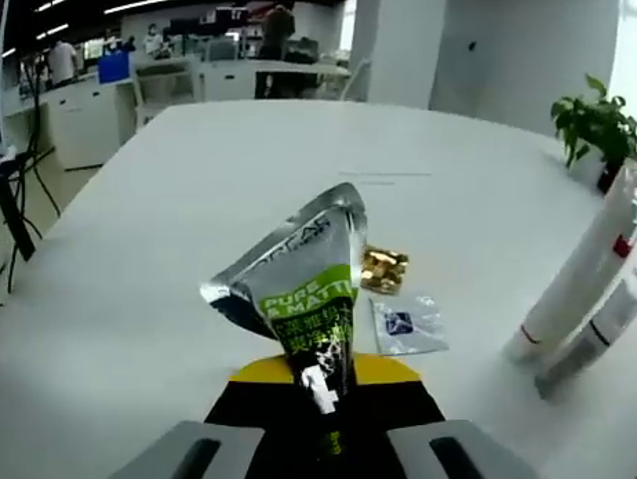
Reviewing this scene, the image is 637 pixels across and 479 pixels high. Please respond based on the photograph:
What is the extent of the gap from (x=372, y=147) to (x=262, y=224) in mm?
350

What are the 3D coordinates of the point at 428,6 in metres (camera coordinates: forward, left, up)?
(2.012, -1.069, 2.245)

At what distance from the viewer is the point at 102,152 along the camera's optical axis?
1.840m

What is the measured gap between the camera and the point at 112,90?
1566 millimetres

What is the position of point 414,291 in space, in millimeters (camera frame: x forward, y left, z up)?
(269, -92, -51)

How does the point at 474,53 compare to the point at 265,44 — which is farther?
the point at 265,44

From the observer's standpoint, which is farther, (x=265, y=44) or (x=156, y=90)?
(x=265, y=44)

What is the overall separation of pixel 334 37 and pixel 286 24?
1.405m

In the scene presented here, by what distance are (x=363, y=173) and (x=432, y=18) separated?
2.820m

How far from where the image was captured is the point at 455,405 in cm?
17.6

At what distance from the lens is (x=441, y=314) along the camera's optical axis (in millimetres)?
247

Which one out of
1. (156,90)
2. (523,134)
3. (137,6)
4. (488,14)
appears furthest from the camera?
(137,6)

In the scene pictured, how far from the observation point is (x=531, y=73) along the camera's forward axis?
6.041 ft

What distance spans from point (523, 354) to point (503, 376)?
1.01 inches

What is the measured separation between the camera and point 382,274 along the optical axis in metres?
0.284

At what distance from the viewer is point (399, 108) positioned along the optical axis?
98.5cm

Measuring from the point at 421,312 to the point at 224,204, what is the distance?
0.267m

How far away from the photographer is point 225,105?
2.726 feet

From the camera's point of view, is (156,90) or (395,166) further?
(156,90)

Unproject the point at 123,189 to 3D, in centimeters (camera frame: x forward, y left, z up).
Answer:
(37.8, 30.5, 7.2)

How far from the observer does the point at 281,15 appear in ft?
10.272

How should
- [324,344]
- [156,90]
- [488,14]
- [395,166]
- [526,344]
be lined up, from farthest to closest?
[488,14], [156,90], [395,166], [526,344], [324,344]

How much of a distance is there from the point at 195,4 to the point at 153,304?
17.309 ft
